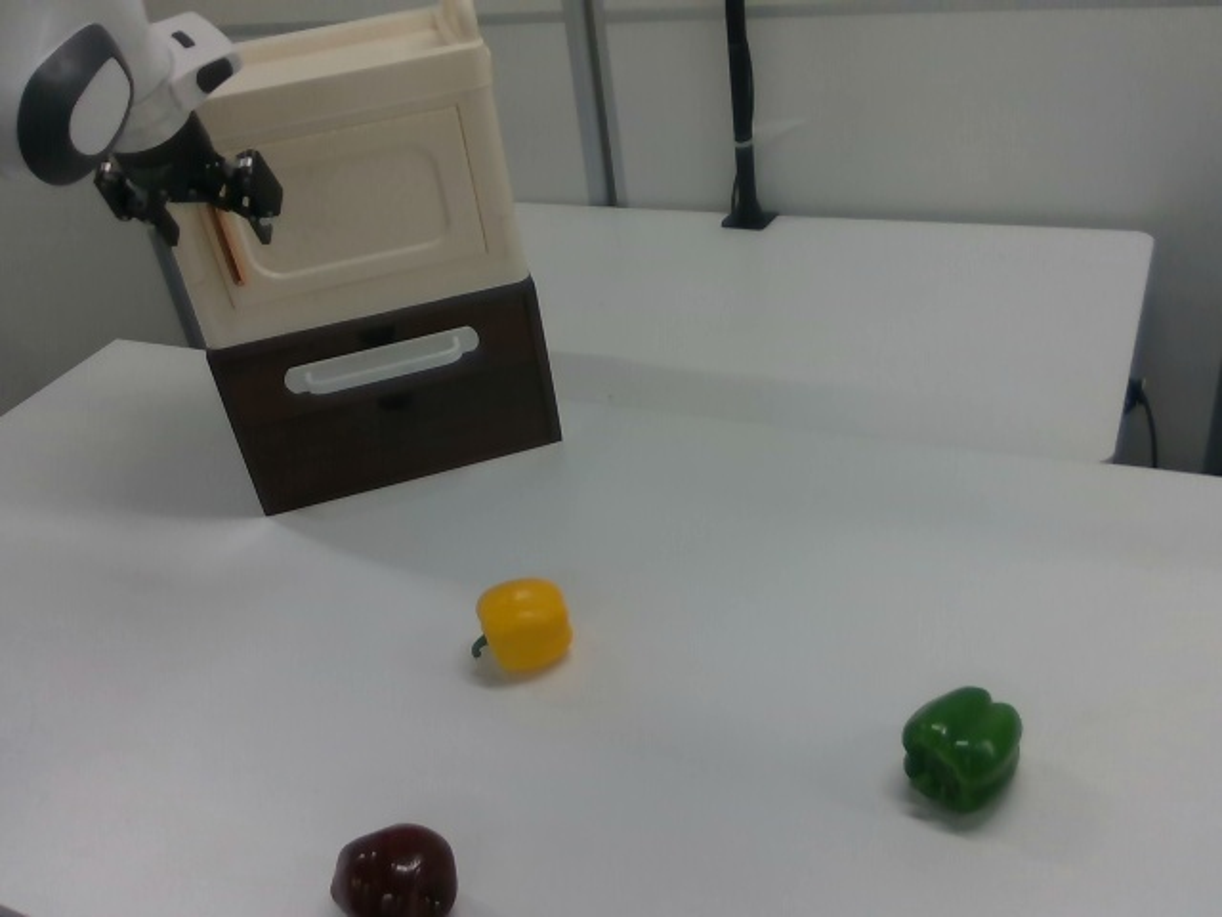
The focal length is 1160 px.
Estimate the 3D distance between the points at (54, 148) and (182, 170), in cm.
17.8
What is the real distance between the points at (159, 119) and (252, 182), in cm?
11.0
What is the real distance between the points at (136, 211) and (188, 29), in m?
0.19
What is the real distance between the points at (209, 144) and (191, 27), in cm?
9.3
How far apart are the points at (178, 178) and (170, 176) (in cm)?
0.7
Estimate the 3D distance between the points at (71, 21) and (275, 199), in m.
0.27
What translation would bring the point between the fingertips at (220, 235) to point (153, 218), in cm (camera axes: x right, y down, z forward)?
-4.6, -0.7, -4.3
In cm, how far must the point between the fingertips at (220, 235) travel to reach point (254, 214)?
7.0
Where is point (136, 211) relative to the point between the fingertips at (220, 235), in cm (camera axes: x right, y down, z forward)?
-6.0, -1.4, -4.5
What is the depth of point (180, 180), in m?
0.96
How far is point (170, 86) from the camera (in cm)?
89.0
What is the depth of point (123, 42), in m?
0.83
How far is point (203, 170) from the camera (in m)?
0.98
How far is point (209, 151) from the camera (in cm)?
97.2
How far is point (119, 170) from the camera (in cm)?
99.6
